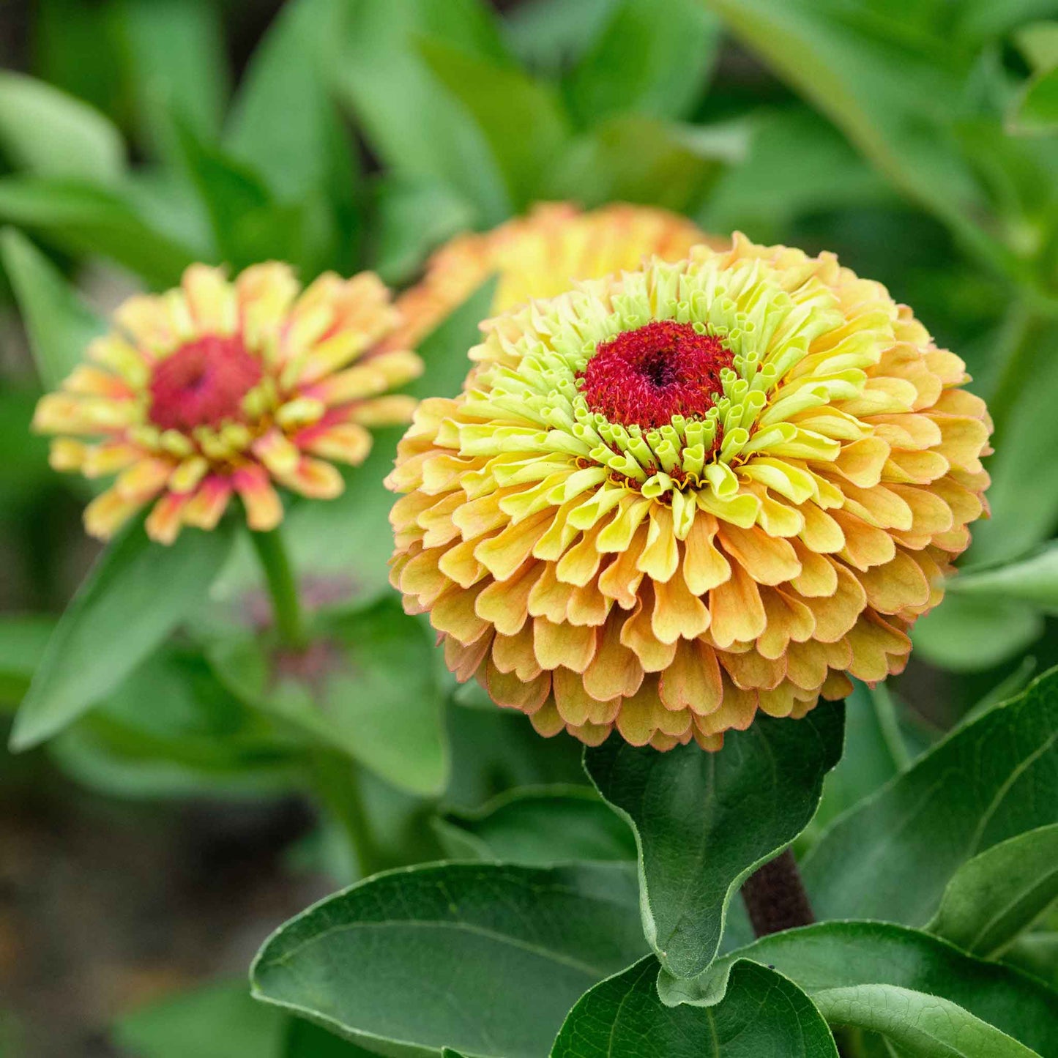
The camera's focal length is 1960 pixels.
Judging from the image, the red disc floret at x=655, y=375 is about 18 mm long.
